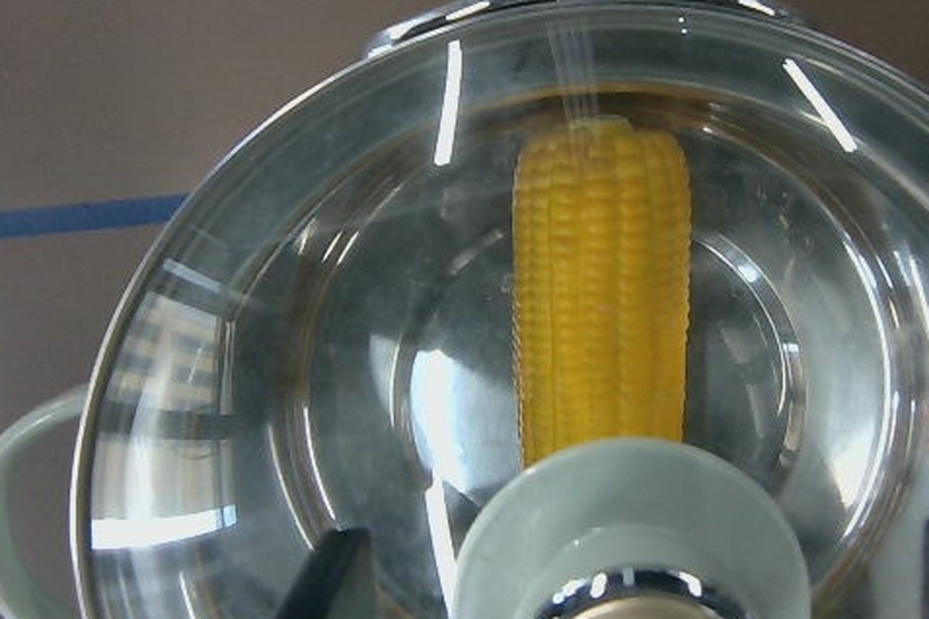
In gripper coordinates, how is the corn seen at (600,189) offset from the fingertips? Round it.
Left: 1 cm, up: 6 cm, forward: 8 cm.
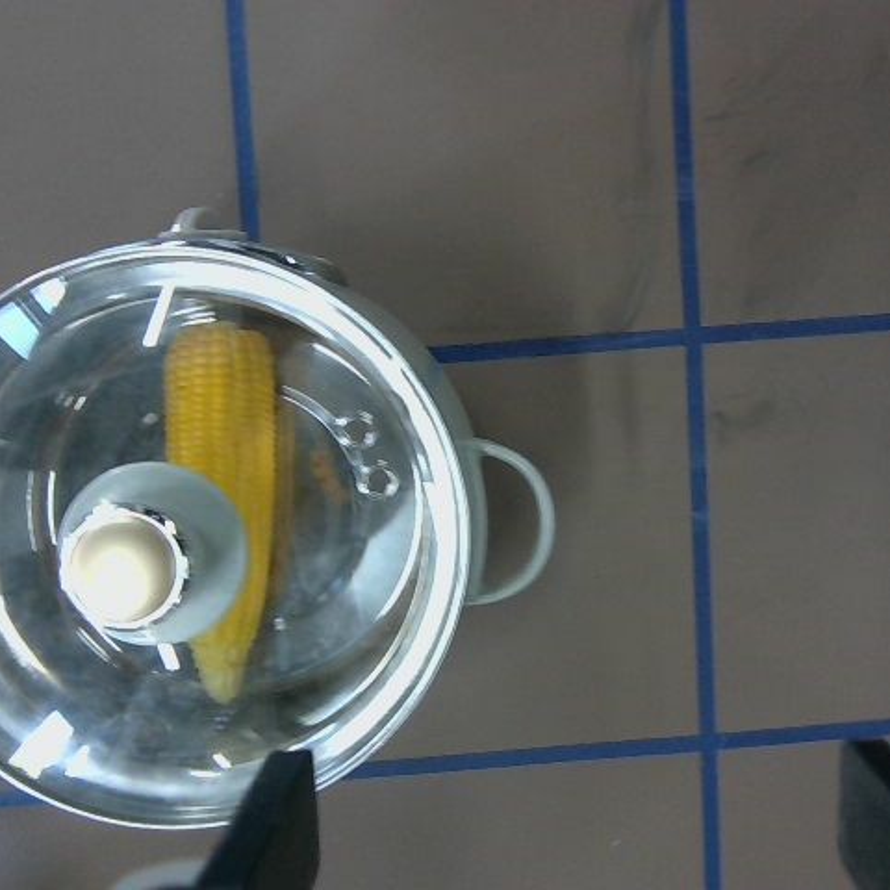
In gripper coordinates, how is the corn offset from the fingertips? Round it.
Left: 14 cm, up: 7 cm, forward: 24 cm.
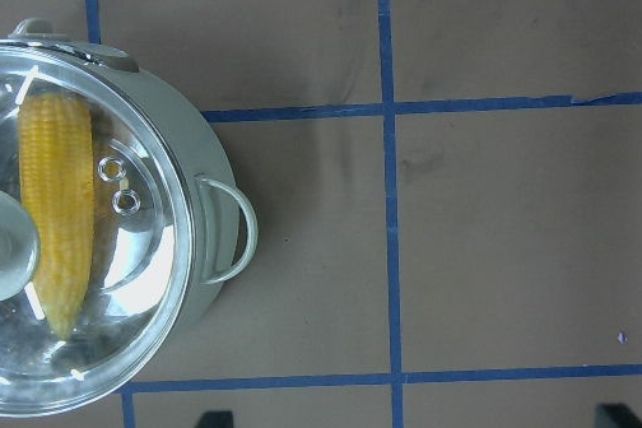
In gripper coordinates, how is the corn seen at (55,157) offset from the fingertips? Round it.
Left: 23 cm, up: 7 cm, forward: 26 cm.
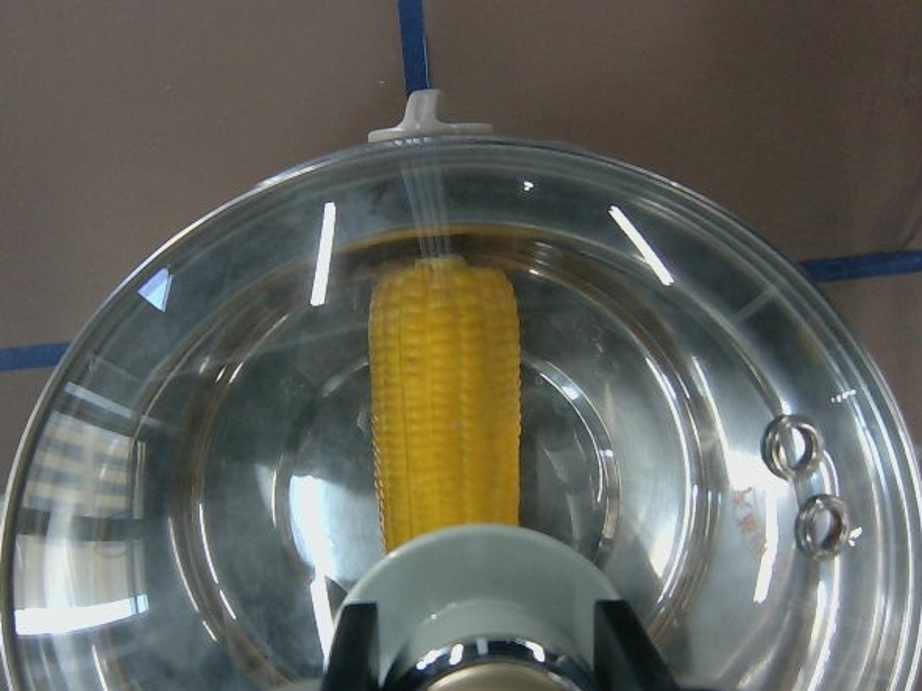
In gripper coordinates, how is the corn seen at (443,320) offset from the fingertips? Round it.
Left: 1 cm, up: 7 cm, forward: 7 cm.
